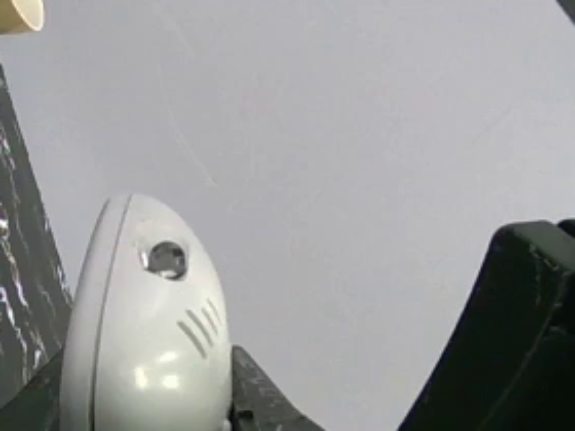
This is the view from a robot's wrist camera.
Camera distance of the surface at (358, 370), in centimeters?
about 78.3 centimeters
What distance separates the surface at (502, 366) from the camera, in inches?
about 5.9 inches
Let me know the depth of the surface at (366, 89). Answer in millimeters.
about 770 millimeters
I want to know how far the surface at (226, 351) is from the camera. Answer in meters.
about 0.102 meters
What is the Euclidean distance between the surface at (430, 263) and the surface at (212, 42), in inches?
about 11.5 inches
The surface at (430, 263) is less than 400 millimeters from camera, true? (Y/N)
N
